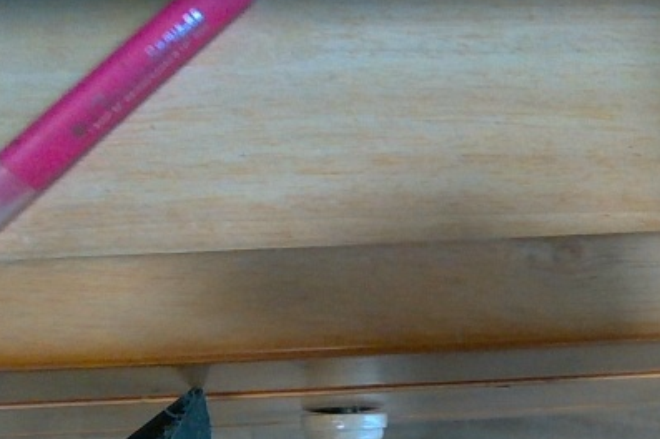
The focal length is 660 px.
right shift needed to reach the pink marker?

nope

My hand camera: how far up or down to the open drawer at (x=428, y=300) from my aim? Round it.

up by 2cm

Should the arm shift up or down, in the image from its camera, to be aimed at the pink marker?

up

Forward distance along the tool axis, fingertips to the pink marker? Round it.

12cm

